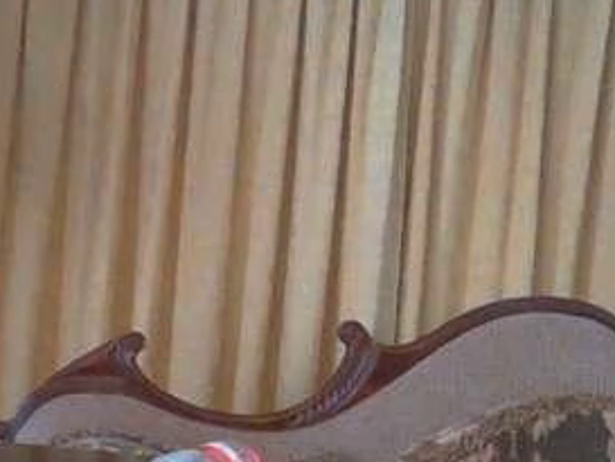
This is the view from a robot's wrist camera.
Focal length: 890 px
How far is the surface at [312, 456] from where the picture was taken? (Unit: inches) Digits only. 83.9
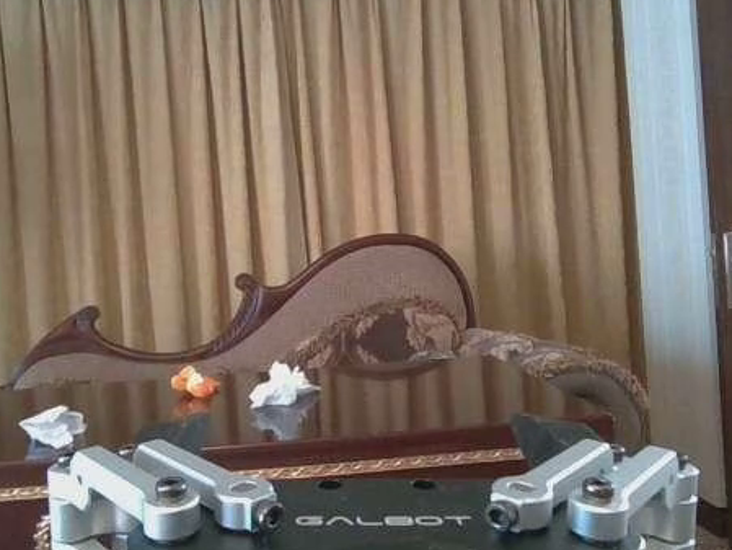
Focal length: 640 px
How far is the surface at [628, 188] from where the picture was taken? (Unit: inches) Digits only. 117.8
